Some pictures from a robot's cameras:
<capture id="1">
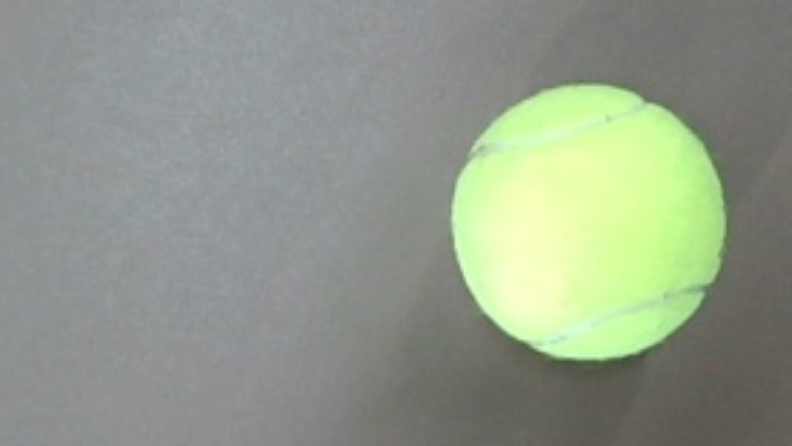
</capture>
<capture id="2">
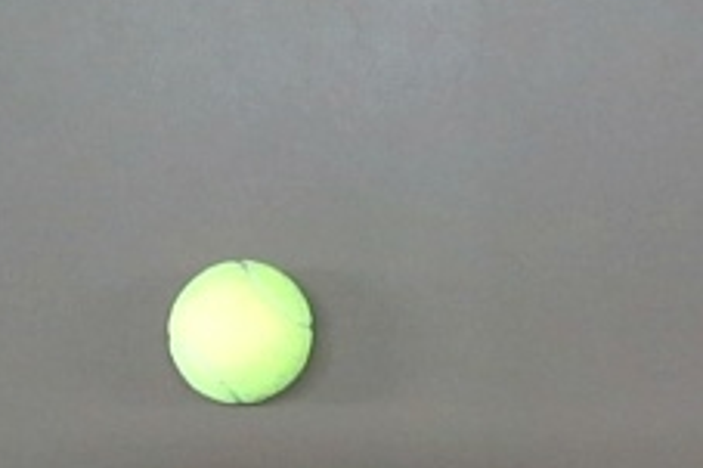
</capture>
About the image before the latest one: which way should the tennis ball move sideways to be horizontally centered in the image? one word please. left
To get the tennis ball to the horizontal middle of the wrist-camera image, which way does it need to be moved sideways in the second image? right
